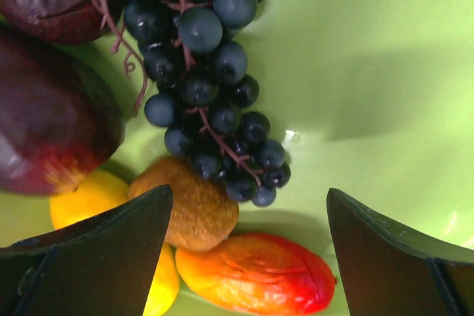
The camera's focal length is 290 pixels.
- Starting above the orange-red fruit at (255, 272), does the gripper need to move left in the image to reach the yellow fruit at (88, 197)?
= yes
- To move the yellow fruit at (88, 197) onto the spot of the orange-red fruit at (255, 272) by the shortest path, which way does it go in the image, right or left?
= right
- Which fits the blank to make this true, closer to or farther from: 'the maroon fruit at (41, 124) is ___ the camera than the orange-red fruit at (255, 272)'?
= closer to
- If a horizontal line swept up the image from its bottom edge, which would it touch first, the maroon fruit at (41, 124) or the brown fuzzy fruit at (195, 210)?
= the brown fuzzy fruit
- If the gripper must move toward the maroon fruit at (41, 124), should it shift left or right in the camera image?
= left
